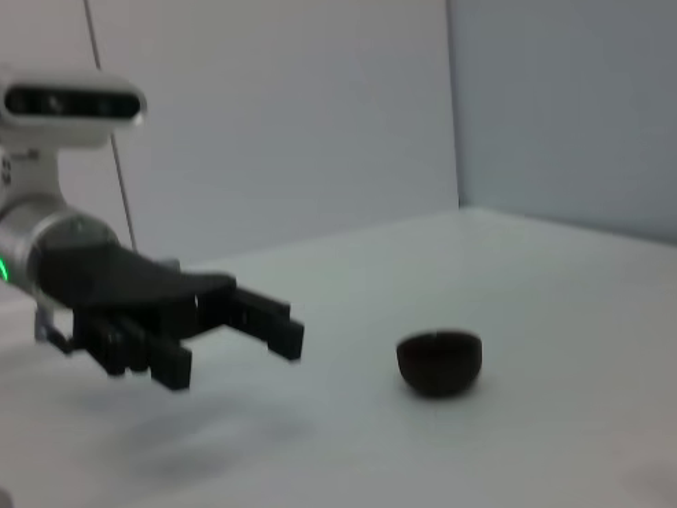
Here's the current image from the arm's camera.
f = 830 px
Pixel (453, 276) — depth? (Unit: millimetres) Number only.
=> 739
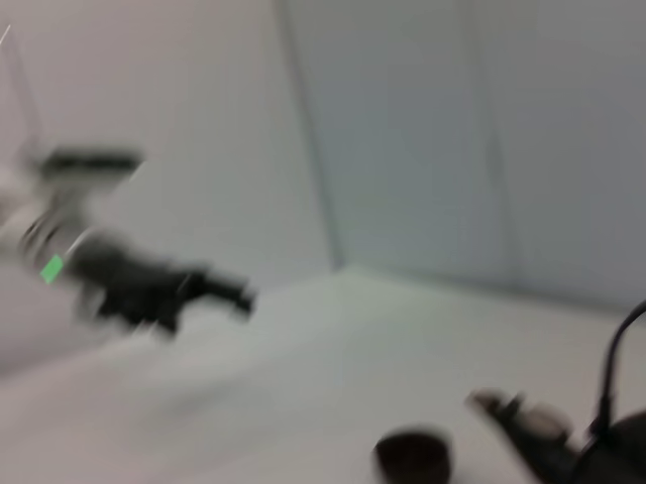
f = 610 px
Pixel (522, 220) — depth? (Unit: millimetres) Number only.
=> 703
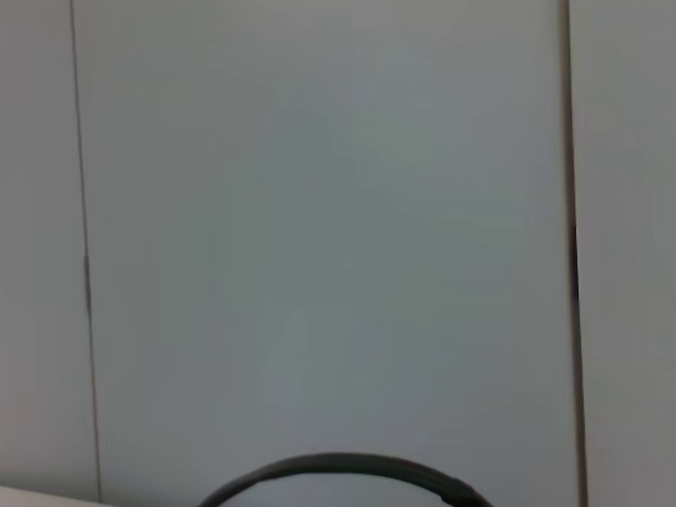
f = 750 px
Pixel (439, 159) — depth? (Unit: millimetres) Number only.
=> 460
